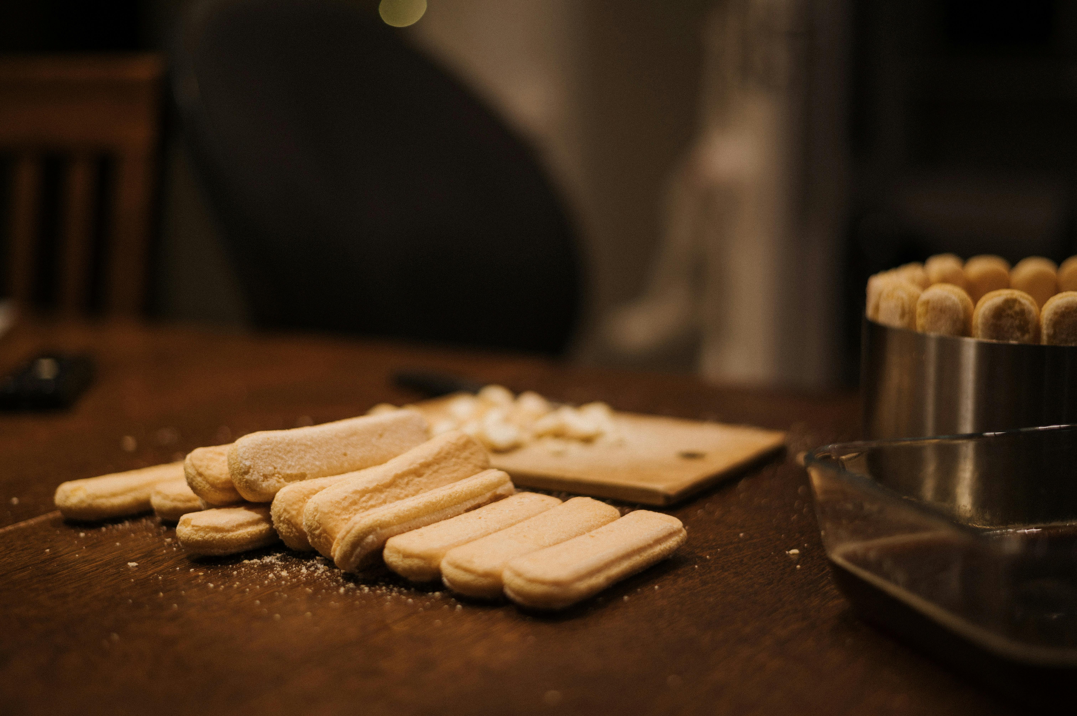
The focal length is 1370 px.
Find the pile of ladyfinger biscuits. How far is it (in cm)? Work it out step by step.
Location: (387, 512)
Opposite edges: (59, 486), (675, 546)
Size in the image = sqrt((675 - 59)^2 + (546 - 486)^2) = 619 px
True size: about 31.0 cm
Distance = focal length * true size / size in the image = 1370 * 31.0 / 619 = 68.6 cm
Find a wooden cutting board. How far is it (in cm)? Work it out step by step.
Location: (638, 460)
Opposite edges: (424, 411), (783, 444)
Size in the image = sqrt((783 - 424)^2 + (444 - 411)^2) = 361 px
True size: about 22.0 cm
Distance = focal length * true size / size in the image = 1370 * 22.0 / 361 = 83.5 cm
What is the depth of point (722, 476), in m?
0.819
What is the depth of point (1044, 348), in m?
0.705
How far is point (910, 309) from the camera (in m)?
0.760
